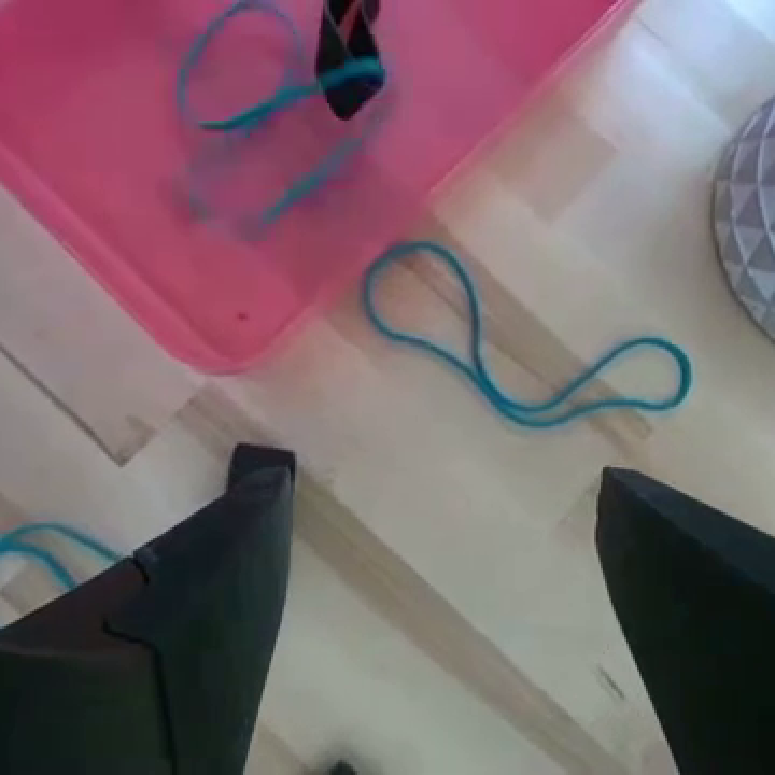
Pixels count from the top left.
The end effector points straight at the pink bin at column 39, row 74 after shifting 0.144 meters left and 0.074 meters up.
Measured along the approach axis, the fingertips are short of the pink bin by 0.191 meters.
